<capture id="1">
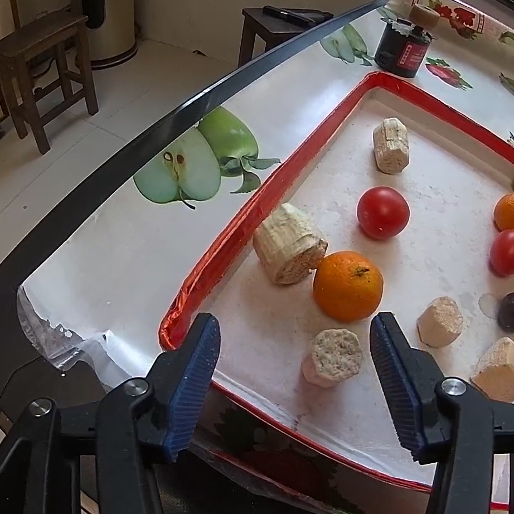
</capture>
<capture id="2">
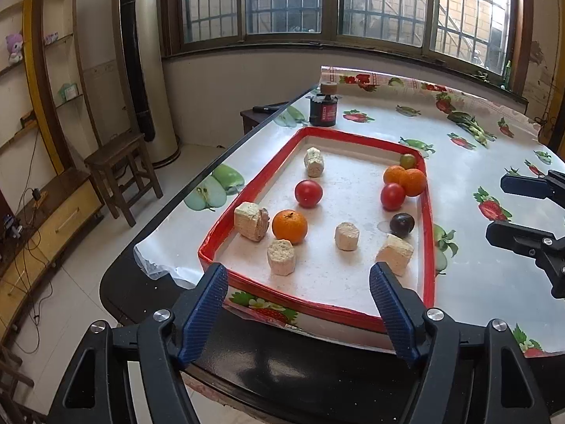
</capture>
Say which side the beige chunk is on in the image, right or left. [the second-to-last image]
right
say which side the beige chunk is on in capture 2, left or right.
right
